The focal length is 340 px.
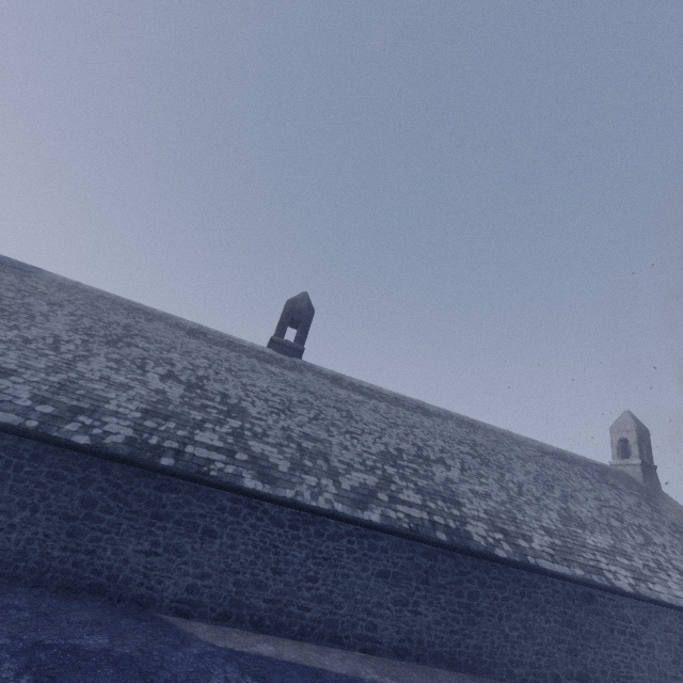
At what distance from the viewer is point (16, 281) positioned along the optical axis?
1373 centimetres

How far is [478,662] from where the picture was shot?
9.19 m

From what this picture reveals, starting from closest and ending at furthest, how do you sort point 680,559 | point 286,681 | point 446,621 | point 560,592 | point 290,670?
1. point 286,681
2. point 290,670
3. point 446,621
4. point 560,592
5. point 680,559

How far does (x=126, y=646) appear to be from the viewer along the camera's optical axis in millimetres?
6066

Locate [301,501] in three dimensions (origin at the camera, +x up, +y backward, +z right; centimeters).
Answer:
(-427, -914, -107)

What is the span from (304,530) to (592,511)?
531 inches

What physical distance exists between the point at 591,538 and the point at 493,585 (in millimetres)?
5870

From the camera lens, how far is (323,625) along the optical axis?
27.7 ft

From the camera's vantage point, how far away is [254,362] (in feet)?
51.8

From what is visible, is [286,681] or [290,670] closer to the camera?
[286,681]

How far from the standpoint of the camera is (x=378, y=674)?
299 inches

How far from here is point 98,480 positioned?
8.12 metres

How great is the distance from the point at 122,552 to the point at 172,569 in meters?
1.19

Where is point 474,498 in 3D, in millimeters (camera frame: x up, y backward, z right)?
(-5682, -12328, 4796)

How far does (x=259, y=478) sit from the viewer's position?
9305 millimetres

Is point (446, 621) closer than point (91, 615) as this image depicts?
No

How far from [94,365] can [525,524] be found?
15.5m

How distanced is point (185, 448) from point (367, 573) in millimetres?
5937

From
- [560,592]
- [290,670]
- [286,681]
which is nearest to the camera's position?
[286,681]

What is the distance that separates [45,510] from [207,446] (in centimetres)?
357

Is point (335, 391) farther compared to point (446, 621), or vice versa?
point (335, 391)

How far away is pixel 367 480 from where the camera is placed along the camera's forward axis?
11.0 meters

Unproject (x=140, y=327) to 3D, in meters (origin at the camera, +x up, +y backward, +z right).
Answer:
(0.61, -14.42, -8.50)
